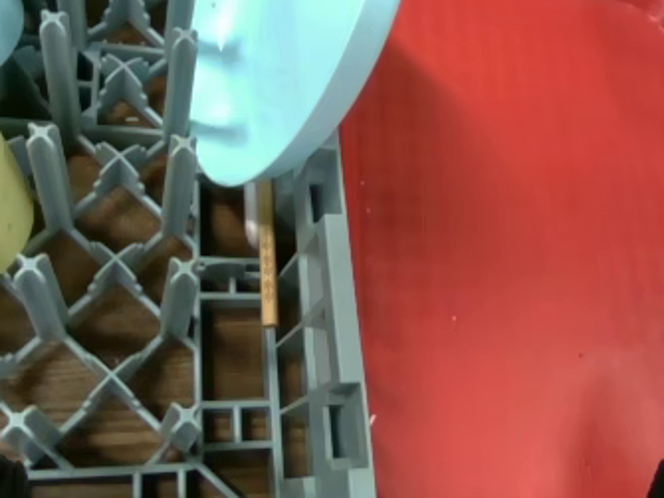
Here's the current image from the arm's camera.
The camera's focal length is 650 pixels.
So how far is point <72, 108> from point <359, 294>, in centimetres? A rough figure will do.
~17 cm
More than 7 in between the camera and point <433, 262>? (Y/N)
Y
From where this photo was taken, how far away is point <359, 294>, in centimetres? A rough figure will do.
Looks like 35 cm.
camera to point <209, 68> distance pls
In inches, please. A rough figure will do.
Point <209, 68> sits about 14 in away.
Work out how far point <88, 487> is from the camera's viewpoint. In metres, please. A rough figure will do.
It's 0.28 m away.
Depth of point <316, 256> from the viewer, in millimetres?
That's 278 mm.
